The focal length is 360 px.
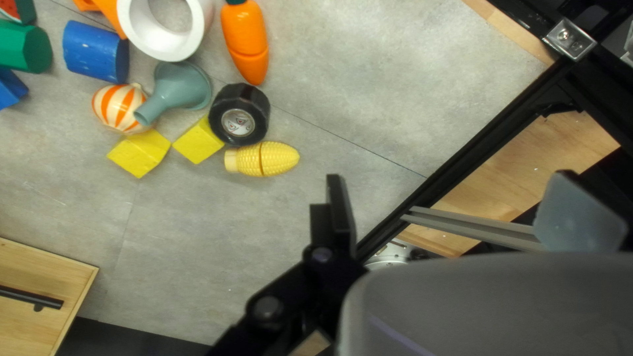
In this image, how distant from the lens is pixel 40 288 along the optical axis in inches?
19.97

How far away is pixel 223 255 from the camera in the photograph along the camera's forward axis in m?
0.54

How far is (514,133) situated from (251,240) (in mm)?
353

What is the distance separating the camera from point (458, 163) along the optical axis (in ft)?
1.26

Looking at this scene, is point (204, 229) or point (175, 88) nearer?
point (175, 88)

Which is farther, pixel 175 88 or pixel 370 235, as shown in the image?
pixel 370 235

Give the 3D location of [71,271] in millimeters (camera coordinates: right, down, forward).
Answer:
(-368, 138, 537)

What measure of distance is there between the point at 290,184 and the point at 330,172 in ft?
0.17

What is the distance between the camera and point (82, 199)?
1.501 feet

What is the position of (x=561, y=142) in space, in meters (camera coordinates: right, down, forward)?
(0.260, -0.040, 0.372)

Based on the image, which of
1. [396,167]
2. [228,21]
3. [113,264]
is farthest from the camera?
[113,264]

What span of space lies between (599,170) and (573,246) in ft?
1.09

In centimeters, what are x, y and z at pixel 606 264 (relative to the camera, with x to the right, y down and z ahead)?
(6.6, 1.9, 7.9)

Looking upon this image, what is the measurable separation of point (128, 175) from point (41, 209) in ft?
0.51

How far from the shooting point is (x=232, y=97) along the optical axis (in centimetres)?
31.9

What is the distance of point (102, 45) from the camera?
0.947 ft

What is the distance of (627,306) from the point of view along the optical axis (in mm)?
69

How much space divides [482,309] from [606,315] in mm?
23

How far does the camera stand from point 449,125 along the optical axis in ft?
1.20

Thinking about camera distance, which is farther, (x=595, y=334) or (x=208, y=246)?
(x=208, y=246)

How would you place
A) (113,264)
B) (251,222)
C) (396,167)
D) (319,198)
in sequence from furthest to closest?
(113,264), (251,222), (319,198), (396,167)

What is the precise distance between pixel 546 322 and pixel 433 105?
1.019 ft

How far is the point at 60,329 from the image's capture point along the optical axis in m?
0.49
